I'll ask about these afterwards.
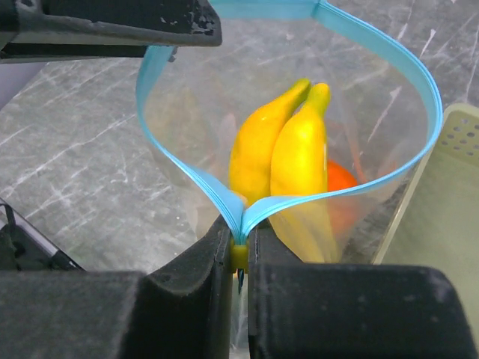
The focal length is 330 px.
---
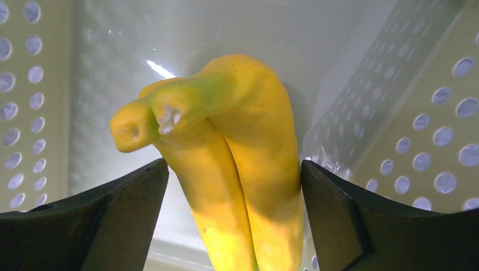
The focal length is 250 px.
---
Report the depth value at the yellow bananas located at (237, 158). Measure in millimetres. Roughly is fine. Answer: 117 millimetres.
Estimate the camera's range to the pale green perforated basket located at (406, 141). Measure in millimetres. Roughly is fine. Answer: 131 millimetres.
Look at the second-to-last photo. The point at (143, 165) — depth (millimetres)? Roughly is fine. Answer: 450 millimetres.
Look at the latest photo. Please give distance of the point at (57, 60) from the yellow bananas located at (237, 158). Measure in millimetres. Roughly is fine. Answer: 113 millimetres.
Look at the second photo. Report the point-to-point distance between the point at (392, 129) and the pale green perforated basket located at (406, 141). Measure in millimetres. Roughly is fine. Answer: 15 millimetres.
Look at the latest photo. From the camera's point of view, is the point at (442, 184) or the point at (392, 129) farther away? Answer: The point at (392, 129).
